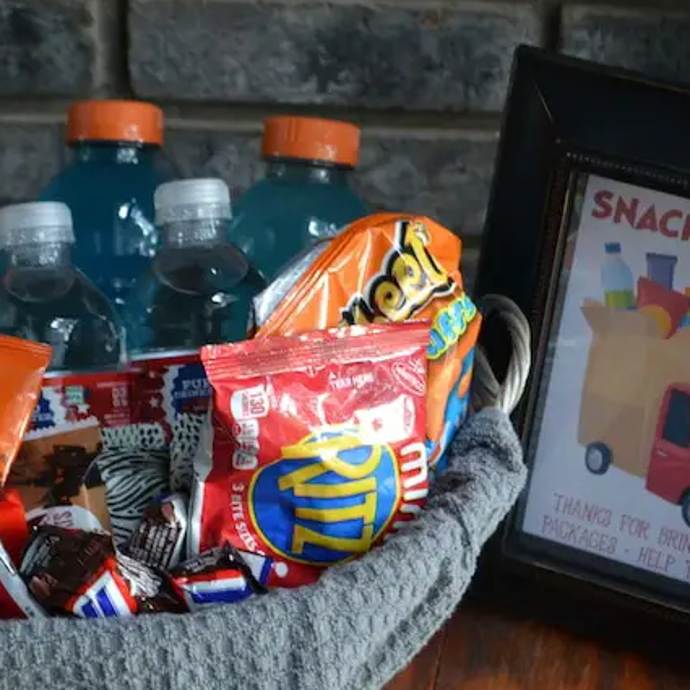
further back: the gray brick seen at <379, 177> or the cheetos bag seen at <387, 296>: the gray brick
